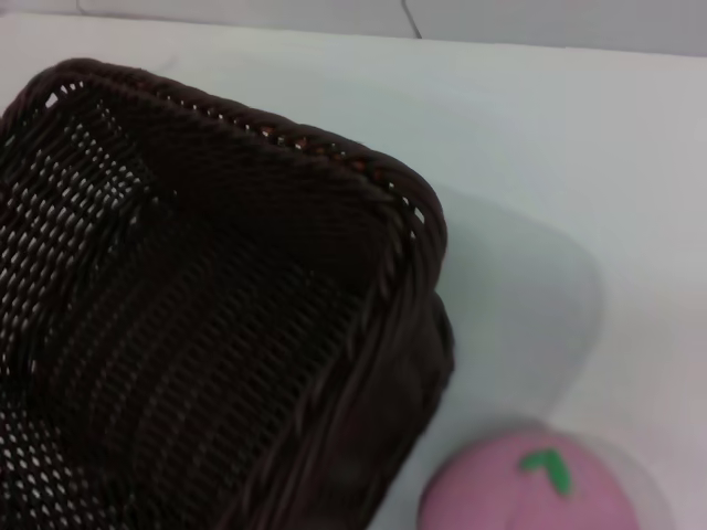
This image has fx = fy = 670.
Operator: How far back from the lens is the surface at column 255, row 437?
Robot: 29.9 cm
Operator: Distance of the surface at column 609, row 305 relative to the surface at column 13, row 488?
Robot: 29.2 cm
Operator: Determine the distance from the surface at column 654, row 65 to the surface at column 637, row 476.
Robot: 19.3 cm
